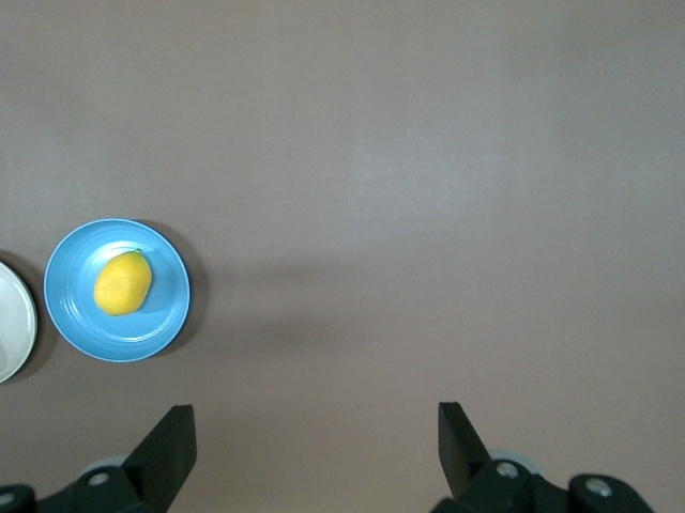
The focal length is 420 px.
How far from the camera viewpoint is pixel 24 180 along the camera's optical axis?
0.57 meters

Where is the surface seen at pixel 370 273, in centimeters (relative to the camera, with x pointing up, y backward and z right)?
(-2.1, -57.8, 3.6)

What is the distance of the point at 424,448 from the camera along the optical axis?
59.9cm

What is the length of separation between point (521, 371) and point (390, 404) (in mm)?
194

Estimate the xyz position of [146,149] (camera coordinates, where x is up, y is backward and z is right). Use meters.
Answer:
(0.150, -0.565, -0.273)

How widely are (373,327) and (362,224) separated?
0.14 metres

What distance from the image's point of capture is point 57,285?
1.835 ft

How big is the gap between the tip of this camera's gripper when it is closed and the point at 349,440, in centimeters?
48.1

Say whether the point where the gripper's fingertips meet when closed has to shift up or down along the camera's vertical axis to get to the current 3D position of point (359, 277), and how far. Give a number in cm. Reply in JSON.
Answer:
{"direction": "up", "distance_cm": 3.3}

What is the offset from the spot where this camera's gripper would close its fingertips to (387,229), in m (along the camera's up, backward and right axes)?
(0.100, -0.409, 0.070)

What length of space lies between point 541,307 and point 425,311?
0.16 meters

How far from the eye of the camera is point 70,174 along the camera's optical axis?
0.57 meters

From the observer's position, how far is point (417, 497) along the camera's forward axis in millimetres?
605

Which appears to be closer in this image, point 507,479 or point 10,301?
point 507,479

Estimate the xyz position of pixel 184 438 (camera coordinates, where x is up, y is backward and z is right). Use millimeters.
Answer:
(-62, -140, -55)

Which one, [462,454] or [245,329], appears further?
[245,329]

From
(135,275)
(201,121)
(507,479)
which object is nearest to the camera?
(507,479)

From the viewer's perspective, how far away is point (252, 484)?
1.981ft

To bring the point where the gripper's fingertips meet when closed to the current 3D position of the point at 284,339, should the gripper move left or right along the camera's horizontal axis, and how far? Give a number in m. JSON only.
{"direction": "left", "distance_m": 0.075}

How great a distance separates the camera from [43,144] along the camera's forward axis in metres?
0.56

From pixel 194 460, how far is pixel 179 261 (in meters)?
0.45

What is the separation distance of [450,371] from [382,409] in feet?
0.36

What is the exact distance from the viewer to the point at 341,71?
55.5 centimetres

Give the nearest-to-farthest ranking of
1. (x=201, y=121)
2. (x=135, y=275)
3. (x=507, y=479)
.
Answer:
(x=507, y=479)
(x=135, y=275)
(x=201, y=121)

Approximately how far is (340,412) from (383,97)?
444 millimetres

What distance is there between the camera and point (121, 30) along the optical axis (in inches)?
21.70

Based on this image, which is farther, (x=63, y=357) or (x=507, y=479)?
(x=63, y=357)
